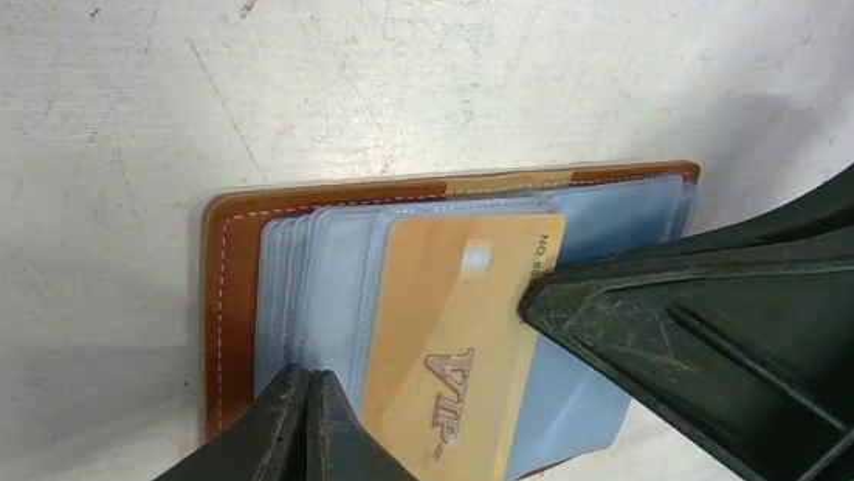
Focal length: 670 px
**Left of the end effector or right of it, where's the tan-gold card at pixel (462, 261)?**
right

**Along the line the hand is pointing, how far ahead of the fingertips does the tan-gold card lie (centimetres)?**
2.9

